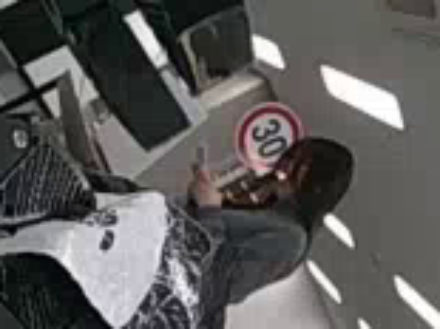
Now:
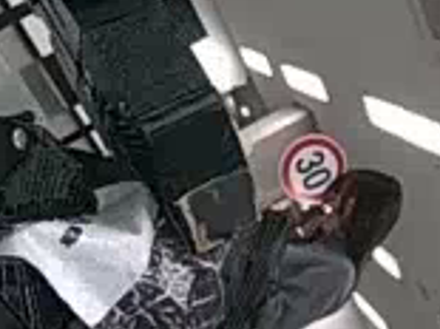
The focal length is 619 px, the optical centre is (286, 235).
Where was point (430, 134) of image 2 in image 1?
[384, 105]
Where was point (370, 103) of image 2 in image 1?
[326, 72]
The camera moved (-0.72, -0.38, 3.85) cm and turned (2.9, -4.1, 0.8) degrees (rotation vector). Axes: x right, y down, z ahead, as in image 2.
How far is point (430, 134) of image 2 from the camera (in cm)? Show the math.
Match in image 1: (384, 105)
Lens distortion: small
Without the rotation = (384, 105) rotated by (-2.9, 4.1, -0.8) degrees = (427, 134)
Parallax in x = 427 - 430 = -3 px, too small to triangulate
Depth ≈ 419.3 cm
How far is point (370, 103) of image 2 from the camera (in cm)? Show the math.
Match in image 1: (326, 72)
Lens distortion: small
Without the rotation = (326, 72) rotated by (-2.9, 4.1, -0.8) degrees = (368, 103)
Parallax in x = 368 - 370 = -2 px, too small to triangulate
Depth ≈ 483.8 cm
